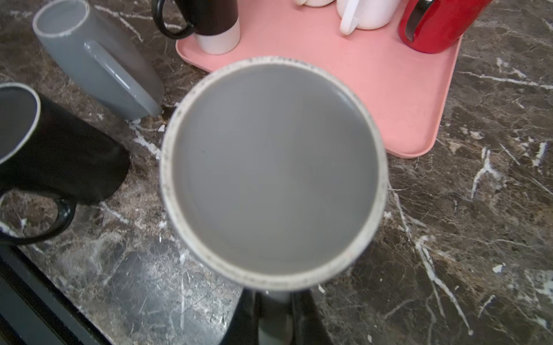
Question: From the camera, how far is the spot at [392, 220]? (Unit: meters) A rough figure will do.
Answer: 0.21m

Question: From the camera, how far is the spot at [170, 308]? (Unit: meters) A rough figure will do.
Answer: 0.19m

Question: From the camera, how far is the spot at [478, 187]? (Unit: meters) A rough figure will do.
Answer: 0.22m

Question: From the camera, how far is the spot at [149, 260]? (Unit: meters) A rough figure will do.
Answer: 0.21m

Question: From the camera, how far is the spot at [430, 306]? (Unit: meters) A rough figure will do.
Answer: 0.19m

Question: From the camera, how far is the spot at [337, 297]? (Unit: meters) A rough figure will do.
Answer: 0.19m

